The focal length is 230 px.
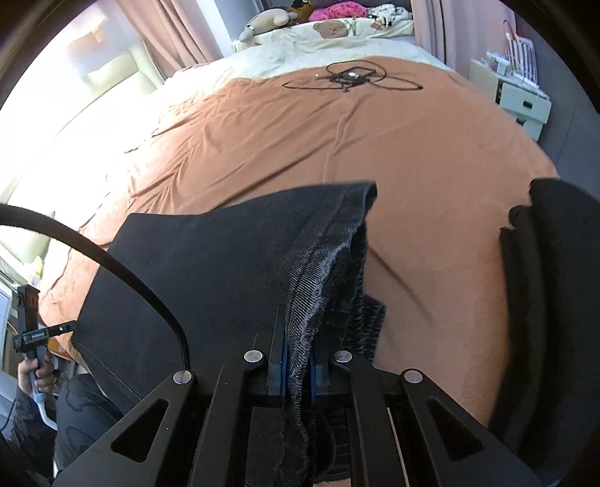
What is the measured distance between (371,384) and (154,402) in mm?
66

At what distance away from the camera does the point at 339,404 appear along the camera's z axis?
2.57 inches

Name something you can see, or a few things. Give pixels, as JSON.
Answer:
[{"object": "black cable", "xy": [348, 76]}, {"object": "pants", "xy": [233, 270]}]

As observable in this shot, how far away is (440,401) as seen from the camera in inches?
1.97

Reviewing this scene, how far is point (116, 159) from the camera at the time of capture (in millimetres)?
746

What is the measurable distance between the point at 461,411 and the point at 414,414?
15 mm

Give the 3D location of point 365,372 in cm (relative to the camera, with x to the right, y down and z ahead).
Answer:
(2.3, 3.8, 6.8)

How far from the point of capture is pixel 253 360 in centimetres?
7.6

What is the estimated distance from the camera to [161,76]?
1.082 metres

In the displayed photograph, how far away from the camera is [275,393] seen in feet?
0.216

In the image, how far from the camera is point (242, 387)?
0.203ft

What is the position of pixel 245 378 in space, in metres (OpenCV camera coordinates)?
(-0.016, 0.039, 0.067)

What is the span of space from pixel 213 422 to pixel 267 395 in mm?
22

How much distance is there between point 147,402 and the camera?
0.164ft
